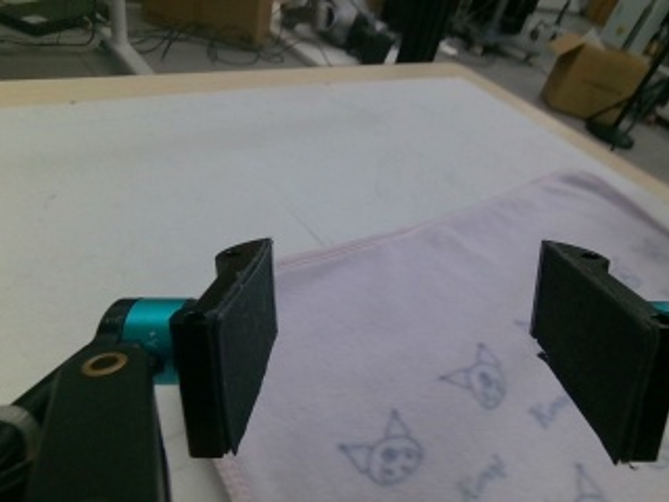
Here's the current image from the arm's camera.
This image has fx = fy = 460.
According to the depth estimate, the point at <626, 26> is 3.11 metres from the camera.
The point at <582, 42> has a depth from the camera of 2.32 metres.
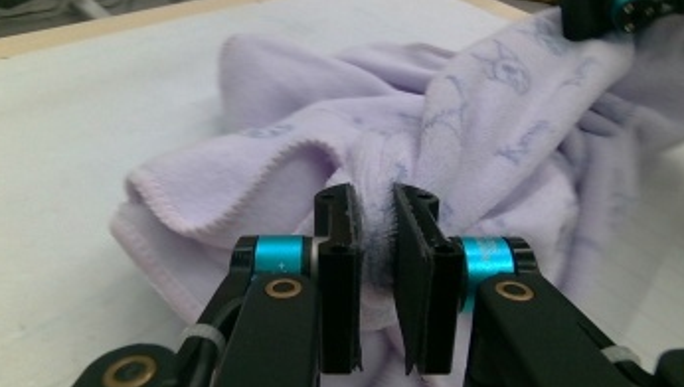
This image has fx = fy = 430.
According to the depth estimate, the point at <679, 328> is 0.19 metres from the camera.
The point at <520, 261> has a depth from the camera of 0.08 metres.
